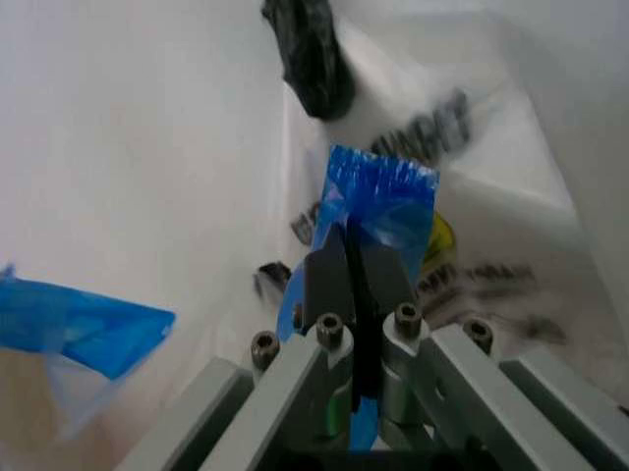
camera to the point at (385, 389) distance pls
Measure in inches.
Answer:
roughly 3.6 in
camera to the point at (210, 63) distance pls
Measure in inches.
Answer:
roughly 14.6 in
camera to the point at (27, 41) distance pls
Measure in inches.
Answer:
roughly 16.7 in
